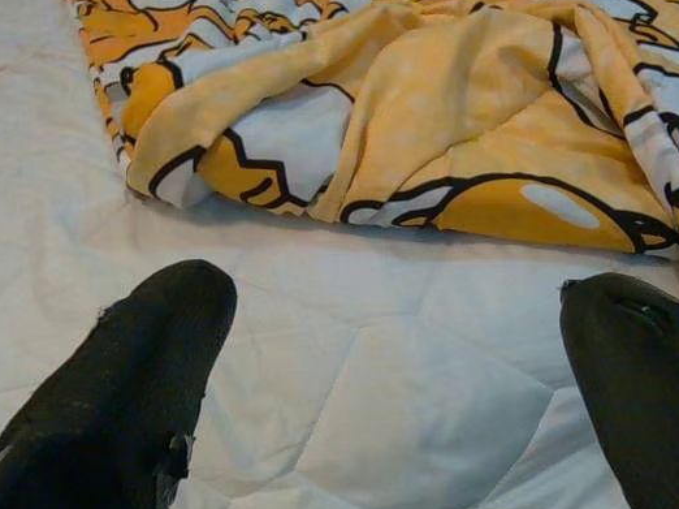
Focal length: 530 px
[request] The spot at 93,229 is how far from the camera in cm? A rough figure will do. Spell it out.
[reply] Thirty-eight centimetres.
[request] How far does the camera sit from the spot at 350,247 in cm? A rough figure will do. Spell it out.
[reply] Thirty-four centimetres.
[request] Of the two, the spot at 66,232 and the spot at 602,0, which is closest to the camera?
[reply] The spot at 66,232.
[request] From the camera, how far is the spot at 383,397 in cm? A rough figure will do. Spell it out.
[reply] Twenty-nine centimetres.
